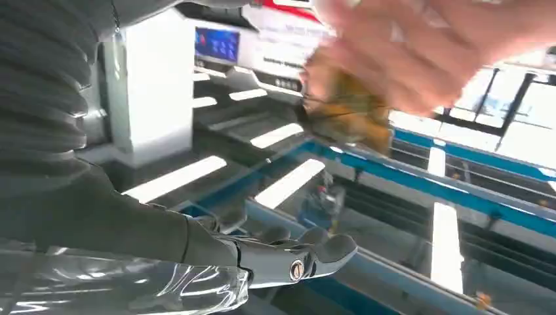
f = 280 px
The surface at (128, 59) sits 9.5ft from the camera.
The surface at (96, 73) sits 10.6ft from the camera.
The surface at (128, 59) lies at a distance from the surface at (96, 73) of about 2.1ft.
